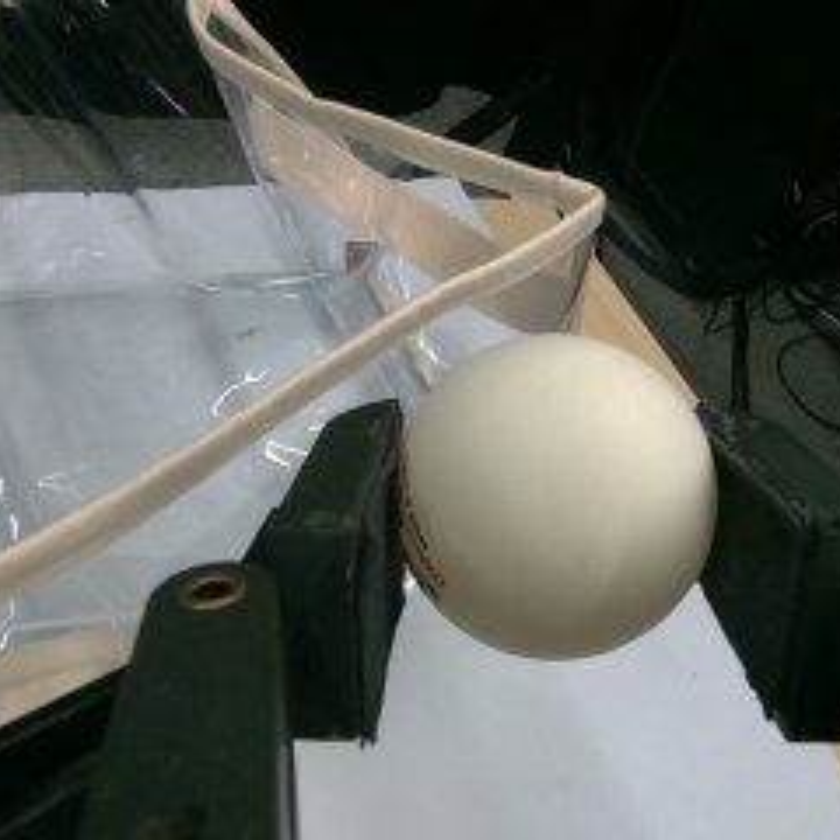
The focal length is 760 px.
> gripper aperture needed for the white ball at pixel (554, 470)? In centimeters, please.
3.7 centimeters
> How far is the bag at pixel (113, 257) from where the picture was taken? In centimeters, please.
39.7 centimeters
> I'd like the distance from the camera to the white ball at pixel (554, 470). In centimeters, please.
8.3 centimeters
